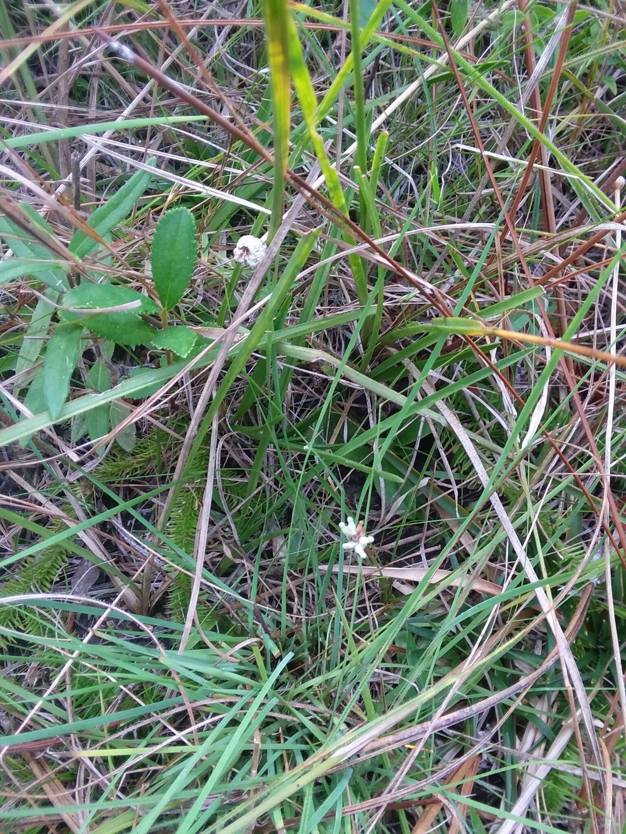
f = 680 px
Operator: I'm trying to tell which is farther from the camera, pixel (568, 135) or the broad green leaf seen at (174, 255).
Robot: pixel (568, 135)
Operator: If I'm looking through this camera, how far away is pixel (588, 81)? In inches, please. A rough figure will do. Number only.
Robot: 15
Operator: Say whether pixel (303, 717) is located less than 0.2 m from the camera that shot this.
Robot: No.
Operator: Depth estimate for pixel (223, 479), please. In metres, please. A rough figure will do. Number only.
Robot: 0.34
